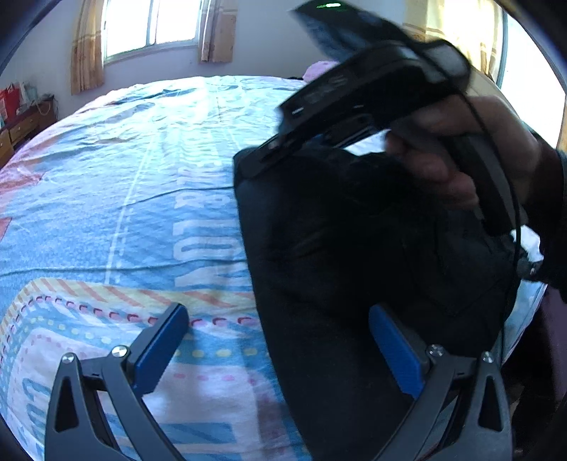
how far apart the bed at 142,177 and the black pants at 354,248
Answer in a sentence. The direct distance between the bed at 142,177 and the black pants at 354,248 works out to 8.3 inches.
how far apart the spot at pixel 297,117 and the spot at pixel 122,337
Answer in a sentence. The direct distance between the spot at pixel 297,117 and the spot at pixel 122,337 works out to 5.9 inches.
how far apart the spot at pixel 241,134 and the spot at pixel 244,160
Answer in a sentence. The direct distance between the spot at pixel 241,134 and the spot at pixel 244,160 works out to 6.2 inches.
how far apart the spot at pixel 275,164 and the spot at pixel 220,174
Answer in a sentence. The direct distance between the spot at pixel 275,164 and the spot at pixel 220,174 works out to 2.9 inches.
